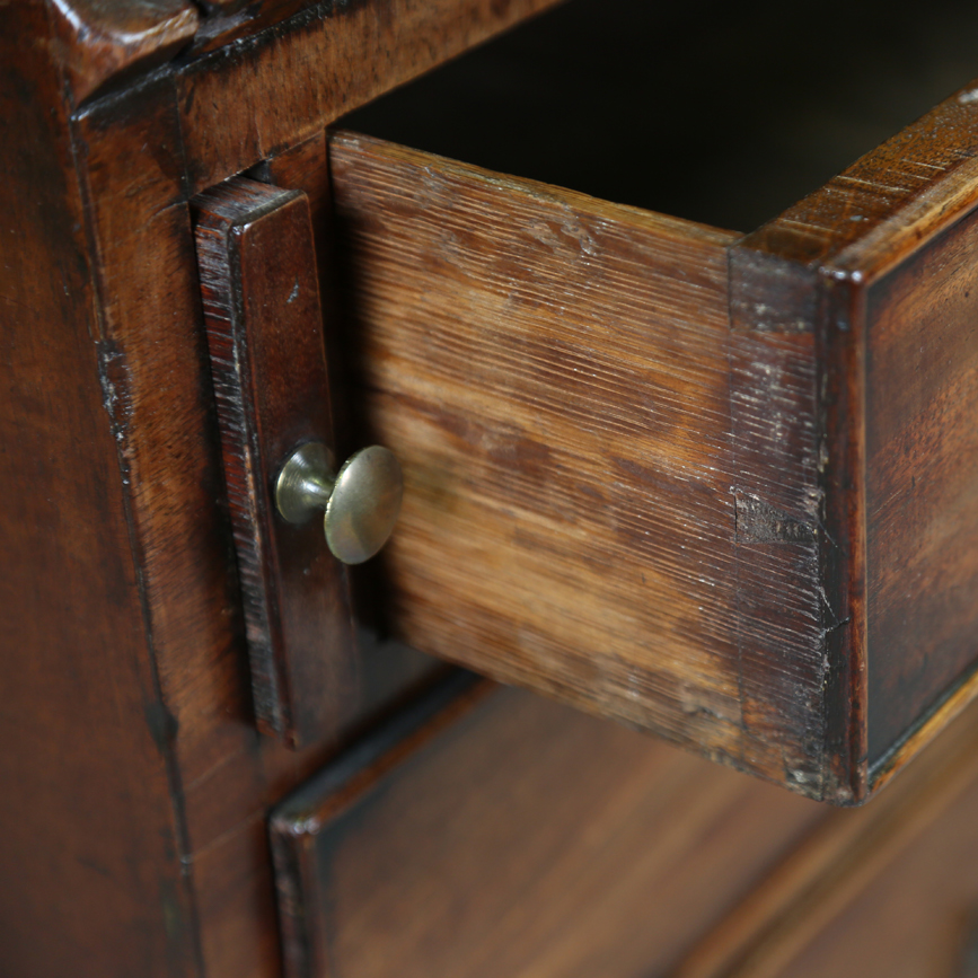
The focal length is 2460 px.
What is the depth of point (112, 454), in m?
0.37
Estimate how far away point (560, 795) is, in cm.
47.8
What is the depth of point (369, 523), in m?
0.39
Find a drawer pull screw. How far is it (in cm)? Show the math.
Position in the image: (343, 498)
Edges: (280, 470), (396, 519)
Apparent size = sqrt((396 - 280)**2 + (519 - 470)**2) = 126 px
Actual size ~ 2.0 cm
Depth = focal length * actual size / apparent size = 2460 * 2.0 / 126 = 39.0 cm
